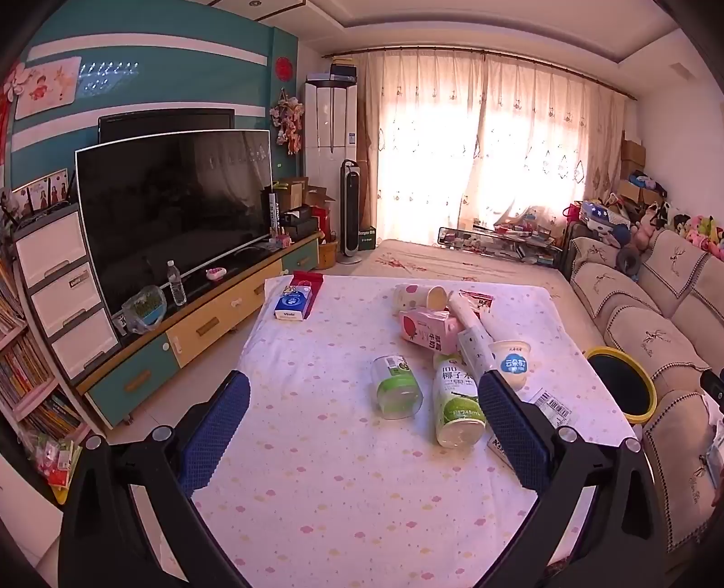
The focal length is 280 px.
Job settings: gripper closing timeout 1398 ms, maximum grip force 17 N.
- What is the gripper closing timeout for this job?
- The gripper closing timeout is 1398 ms.
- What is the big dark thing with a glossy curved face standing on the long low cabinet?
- It is a large television.
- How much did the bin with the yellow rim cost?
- I can't tell its price from the photo.
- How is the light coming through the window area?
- Very bright, glowing through the curtains
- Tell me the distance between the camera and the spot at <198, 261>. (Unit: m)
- 1.52 m from the camera.
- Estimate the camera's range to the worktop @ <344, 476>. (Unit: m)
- It's 0.25 m away.
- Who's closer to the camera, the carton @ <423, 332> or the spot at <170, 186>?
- Looks like the carton @ <423, 332>.
